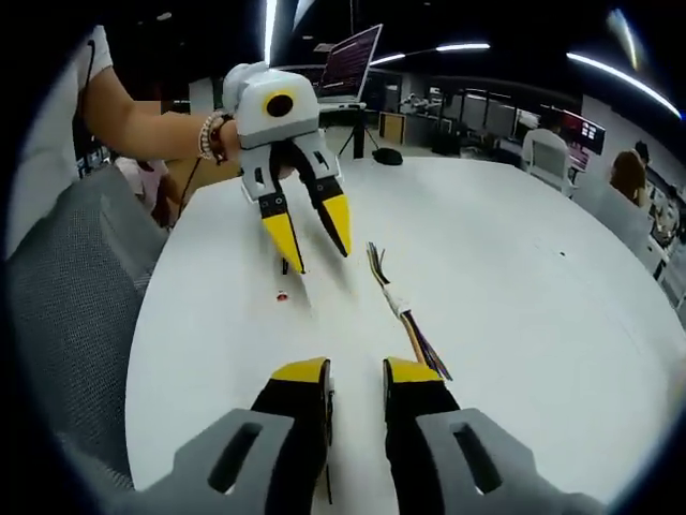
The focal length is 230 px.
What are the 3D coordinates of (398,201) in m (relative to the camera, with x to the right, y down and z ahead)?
(0.077, -0.098, 0.357)

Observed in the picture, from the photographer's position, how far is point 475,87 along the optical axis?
3.43 m

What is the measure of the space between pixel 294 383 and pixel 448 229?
280 millimetres

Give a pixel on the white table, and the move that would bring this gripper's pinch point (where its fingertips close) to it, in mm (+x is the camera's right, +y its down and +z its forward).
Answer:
(515,279), offset (181, -33, 86)

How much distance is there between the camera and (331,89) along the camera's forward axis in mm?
559

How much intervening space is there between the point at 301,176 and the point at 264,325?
13.9 centimetres

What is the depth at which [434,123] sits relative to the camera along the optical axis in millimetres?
4110

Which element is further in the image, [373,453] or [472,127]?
[472,127]

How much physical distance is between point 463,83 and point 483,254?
5808mm

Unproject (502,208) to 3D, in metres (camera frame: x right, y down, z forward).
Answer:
(0.301, -0.104, 0.369)

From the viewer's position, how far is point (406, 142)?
14.040 feet

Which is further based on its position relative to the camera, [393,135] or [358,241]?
[393,135]

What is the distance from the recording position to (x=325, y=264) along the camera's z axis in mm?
233

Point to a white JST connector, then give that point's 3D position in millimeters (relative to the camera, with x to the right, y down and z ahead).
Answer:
(399, 305), at (40, 37, 182)

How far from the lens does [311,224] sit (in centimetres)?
29.5

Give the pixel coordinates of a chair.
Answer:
[64, 311]

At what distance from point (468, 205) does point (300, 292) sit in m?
0.33

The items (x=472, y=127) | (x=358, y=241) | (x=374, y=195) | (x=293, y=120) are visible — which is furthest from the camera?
(x=472, y=127)

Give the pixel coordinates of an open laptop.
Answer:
(354, 64)

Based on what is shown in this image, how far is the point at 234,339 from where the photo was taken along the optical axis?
0.16 meters

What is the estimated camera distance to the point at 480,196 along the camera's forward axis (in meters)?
0.40
